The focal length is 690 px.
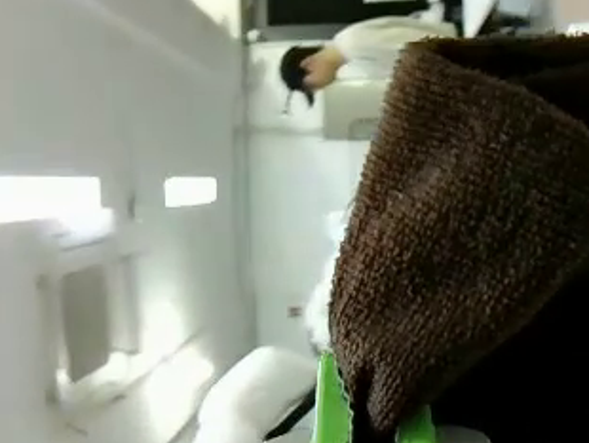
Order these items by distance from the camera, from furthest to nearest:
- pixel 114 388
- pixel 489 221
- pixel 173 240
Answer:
pixel 173 240 > pixel 114 388 > pixel 489 221

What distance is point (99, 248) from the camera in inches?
134.24

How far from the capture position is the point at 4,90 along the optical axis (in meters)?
2.645

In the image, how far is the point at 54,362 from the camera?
9.546ft

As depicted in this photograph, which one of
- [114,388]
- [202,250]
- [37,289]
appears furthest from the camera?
[202,250]

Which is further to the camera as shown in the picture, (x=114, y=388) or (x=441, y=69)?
(x=114, y=388)

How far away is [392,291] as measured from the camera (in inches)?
4.70

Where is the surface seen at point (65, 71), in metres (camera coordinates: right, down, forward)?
(-1.098, -0.700, 3.134)

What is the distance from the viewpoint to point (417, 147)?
0.393ft

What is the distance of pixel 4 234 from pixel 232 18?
3.617 meters

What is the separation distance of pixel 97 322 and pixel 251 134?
118.82 inches

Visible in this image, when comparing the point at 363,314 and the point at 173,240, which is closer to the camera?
the point at 363,314

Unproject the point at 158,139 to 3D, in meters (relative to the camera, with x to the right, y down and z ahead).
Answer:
(-0.845, -0.499, 4.224)

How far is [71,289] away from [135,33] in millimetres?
1664

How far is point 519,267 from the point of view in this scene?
0.368ft

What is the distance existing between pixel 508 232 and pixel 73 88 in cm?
334.1

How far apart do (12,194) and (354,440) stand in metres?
2.827

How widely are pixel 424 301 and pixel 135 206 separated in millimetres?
3857

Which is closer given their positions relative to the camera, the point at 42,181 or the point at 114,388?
the point at 42,181

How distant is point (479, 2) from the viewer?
1.972 meters

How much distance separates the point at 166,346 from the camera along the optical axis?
13.592 ft

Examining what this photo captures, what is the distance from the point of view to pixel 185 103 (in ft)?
15.596

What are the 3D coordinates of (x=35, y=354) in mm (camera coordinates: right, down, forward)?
(-1098, 566, 2766)
